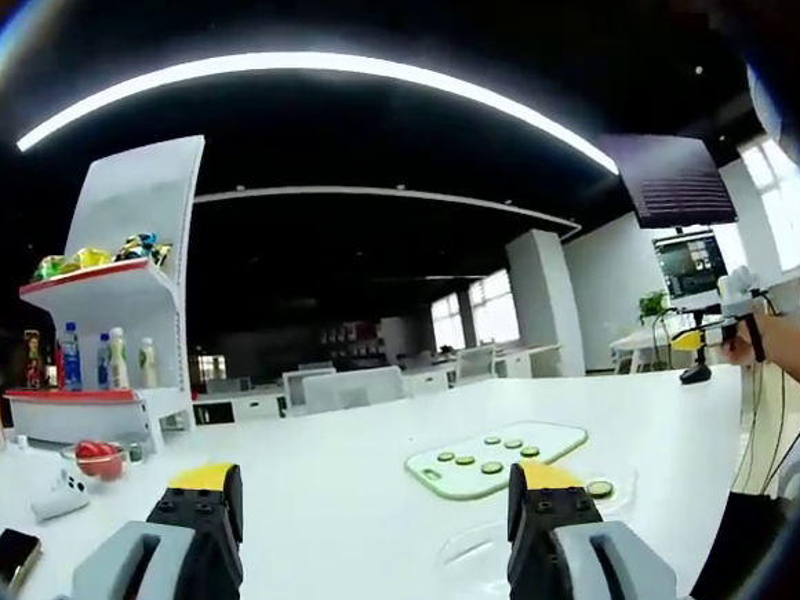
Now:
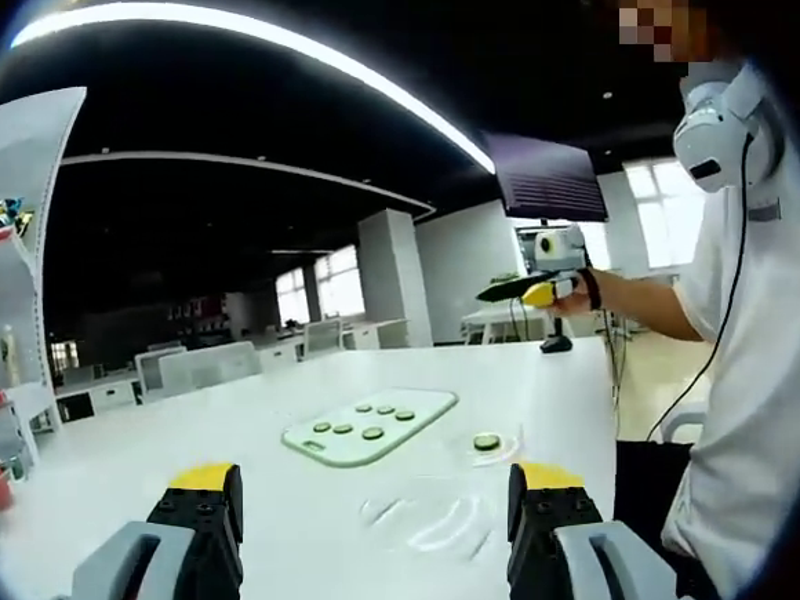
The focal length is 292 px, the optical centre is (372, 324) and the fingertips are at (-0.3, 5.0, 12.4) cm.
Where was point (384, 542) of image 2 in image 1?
[454, 582]
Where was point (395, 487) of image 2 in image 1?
[490, 527]
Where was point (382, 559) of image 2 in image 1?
[442, 597]
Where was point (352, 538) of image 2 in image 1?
[425, 572]
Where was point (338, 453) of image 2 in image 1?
[452, 484]
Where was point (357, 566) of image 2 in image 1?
[415, 597]
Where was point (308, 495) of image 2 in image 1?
[406, 522]
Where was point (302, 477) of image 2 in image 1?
[408, 505]
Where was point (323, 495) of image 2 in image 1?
[420, 524]
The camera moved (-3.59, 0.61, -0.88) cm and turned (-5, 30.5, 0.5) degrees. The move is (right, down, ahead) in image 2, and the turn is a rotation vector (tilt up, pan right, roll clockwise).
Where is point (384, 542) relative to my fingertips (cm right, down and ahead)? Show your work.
In image 1: (454, 582)
Lens distortion: too large to triangulate
Estimated depth ≈ 18.6 cm
Right of the camera ≈ 0.9 cm
Down from the camera ≈ 17.4 cm
From the fingertips = (right, down, depth) − fingertips = (0.9, 17.4, 18.6) − (-0.3, 5.0, 12.4) = (1.2, 12.4, 6.2) cm
Would the fingertips close on that exact spot? no
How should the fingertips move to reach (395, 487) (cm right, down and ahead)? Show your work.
In image 1: (490, 527)
Lens distortion: too large to triangulate
Estimated depth ≈ 26.9 cm
Right of the camera ≈ 2.3 cm
Down from the camera ≈ 16.9 cm
From the fingertips = (right, down, depth) − fingertips = (2.3, 16.9, 26.9) − (-0.3, 5.0, 12.4) = (2.6, 11.9, 14.5) cm
Would the fingertips close on that exact spot? no
